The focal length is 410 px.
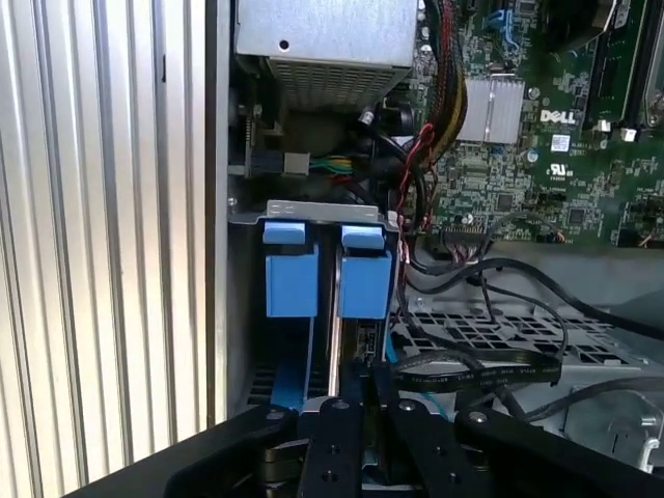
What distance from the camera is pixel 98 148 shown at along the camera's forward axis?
11.91 inches

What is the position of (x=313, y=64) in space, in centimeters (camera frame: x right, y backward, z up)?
(-0.6, -14.7, 6.8)

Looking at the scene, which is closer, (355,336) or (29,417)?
(355,336)

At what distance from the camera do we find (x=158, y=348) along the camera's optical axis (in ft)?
1.100

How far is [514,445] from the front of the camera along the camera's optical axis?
84 millimetres

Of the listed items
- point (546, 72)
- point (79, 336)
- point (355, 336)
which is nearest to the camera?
point (355, 336)

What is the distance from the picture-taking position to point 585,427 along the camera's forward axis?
9.29 inches

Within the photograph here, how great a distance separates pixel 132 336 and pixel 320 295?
0.737 ft

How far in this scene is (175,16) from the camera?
291 mm

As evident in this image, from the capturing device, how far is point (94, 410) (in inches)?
13.40

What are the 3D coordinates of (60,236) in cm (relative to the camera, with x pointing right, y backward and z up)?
(-20.8, -31.2, 1.4)

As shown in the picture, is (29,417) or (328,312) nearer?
(328,312)

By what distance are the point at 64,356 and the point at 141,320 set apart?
70mm

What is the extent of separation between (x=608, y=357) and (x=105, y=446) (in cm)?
39.4

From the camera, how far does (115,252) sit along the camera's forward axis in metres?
0.318

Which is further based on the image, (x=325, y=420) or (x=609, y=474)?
(x=325, y=420)

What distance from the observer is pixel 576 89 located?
0.953ft

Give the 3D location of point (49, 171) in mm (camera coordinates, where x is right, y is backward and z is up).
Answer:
(-210, -302, 62)

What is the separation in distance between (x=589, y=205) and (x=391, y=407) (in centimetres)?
28.5

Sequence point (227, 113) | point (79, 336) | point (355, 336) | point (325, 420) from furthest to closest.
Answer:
1. point (79, 336)
2. point (355, 336)
3. point (227, 113)
4. point (325, 420)

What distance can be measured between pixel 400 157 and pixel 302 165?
0.196ft

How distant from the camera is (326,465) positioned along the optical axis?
0.077 metres

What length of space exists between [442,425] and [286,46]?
0.419 feet
